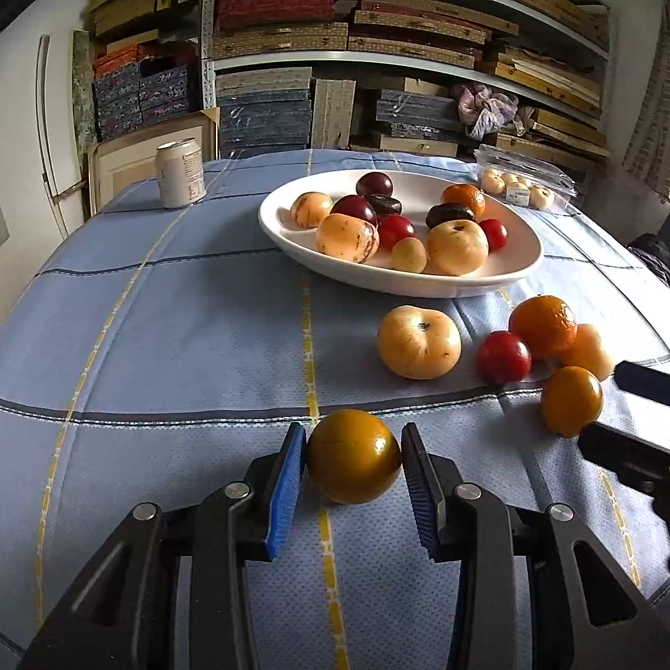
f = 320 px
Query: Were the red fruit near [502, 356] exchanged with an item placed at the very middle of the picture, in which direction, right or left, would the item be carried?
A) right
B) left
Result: A)
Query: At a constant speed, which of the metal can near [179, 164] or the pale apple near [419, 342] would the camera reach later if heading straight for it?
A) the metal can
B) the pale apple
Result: A)
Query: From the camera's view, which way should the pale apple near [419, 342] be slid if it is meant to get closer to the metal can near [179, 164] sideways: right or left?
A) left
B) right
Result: A)
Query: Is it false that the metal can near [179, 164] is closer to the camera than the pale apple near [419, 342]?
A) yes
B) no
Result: A)
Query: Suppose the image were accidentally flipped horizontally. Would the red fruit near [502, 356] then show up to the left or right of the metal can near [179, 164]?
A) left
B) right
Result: A)
